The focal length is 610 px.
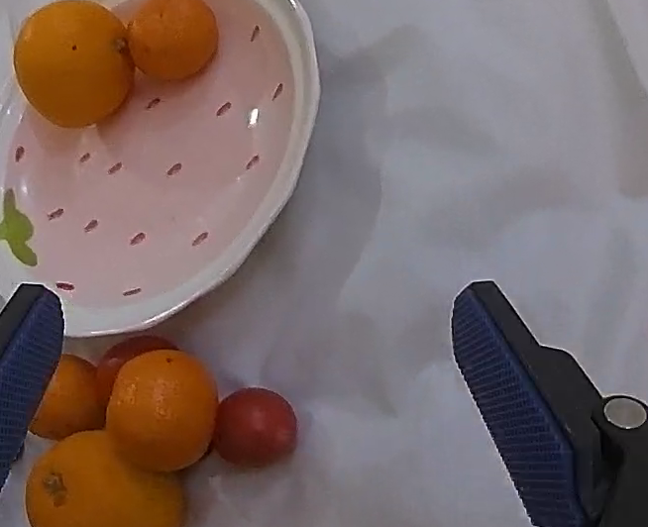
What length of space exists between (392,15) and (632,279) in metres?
0.141

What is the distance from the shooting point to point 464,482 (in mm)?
186

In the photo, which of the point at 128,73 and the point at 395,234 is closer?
the point at 395,234

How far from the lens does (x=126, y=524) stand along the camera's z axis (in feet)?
0.661

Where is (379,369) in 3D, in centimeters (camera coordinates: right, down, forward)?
(2.0, 3.8, 21.1)

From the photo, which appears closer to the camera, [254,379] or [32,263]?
[254,379]

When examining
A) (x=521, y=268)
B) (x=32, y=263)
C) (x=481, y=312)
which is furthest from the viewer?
(x=32, y=263)

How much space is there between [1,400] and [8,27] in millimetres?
339

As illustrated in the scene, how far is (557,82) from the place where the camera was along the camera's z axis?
8.07 inches

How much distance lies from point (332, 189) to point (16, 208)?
0.563 ft

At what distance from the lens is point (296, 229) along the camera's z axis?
0.239m

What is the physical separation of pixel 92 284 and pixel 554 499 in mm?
232

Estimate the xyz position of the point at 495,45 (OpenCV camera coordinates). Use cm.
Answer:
(6.7, -8.0, 21.6)

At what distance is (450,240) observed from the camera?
8.28 inches

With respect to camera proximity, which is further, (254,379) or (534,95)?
(254,379)

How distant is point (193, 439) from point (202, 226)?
0.322 feet

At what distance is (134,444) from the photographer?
201 millimetres

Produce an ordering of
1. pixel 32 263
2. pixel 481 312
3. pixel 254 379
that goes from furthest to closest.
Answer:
pixel 32 263 → pixel 254 379 → pixel 481 312

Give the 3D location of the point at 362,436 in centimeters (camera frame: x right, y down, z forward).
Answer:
(1.4, 6.1, 20.8)

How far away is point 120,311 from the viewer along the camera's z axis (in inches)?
9.52

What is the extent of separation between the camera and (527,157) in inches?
8.06

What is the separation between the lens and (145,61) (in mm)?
266

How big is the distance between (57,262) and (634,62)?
0.869ft
